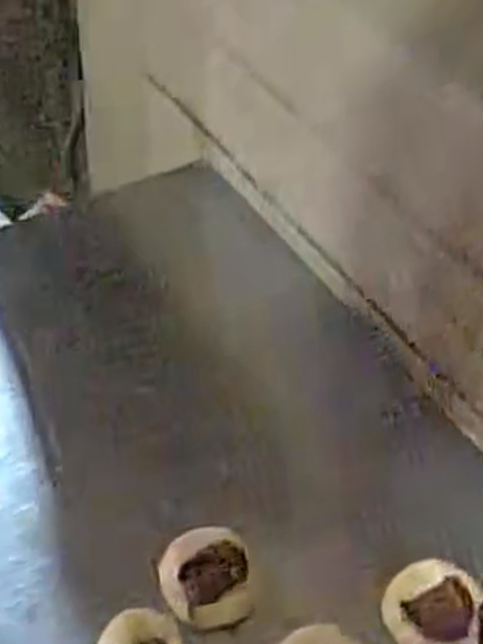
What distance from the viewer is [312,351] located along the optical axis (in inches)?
35.53

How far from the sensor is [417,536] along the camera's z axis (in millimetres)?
802

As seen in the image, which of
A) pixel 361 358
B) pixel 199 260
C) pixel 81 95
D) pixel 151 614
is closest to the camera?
pixel 151 614

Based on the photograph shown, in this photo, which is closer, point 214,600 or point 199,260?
point 214,600

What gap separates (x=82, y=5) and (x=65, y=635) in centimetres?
78.4

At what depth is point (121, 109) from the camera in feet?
4.323

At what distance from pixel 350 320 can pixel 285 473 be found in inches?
5.87

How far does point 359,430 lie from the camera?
85.9 cm

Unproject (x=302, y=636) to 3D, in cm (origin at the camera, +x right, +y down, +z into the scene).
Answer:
(4.0, 20.5, 64.9)

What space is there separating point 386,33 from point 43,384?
498 mm

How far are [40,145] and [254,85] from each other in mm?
394

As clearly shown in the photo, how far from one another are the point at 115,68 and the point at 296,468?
0.634 meters

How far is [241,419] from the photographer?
35.73 inches

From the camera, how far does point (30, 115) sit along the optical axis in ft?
4.562

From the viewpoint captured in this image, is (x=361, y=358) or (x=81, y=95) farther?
(x=81, y=95)

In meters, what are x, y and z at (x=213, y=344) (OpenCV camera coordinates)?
(-0.027, 0.021, 0.939)

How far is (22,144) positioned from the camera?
1.445 metres

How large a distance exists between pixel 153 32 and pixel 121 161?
0.277m

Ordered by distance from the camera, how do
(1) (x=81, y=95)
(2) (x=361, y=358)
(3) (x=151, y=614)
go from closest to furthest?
(3) (x=151, y=614)
(2) (x=361, y=358)
(1) (x=81, y=95)

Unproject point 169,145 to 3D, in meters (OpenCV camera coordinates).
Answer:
(-0.101, -0.246, 1.352)

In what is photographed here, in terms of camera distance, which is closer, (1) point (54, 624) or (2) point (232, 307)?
(1) point (54, 624)

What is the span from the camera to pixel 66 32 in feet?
4.050

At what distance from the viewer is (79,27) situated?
1.202 m
